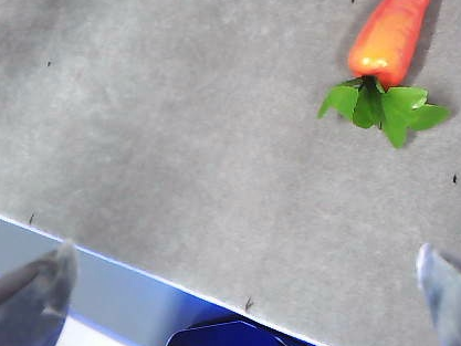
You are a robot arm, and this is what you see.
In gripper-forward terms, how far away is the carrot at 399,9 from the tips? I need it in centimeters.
25.5
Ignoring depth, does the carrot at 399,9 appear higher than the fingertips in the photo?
yes
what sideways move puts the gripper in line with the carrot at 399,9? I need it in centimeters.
10.5 to the right
